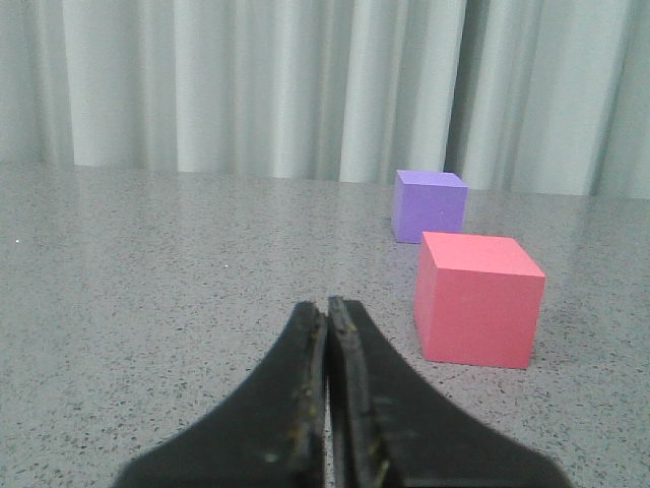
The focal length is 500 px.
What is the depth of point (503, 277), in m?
0.279
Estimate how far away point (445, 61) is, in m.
0.669
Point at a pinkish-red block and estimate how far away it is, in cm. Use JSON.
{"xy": [479, 285], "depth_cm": 28.1}
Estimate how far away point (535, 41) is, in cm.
68.9
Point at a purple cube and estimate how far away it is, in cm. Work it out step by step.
Position in the image: (430, 198)
Opposite edges: (393, 205), (464, 210)
Apparent size = sqrt((464 - 393)^2 + (210 - 205)^2) = 71 px
Real size: about 6.9 cm
Distance = focal length * real size / apparent size = 500 * 6.9 / 71 = 48.6 cm
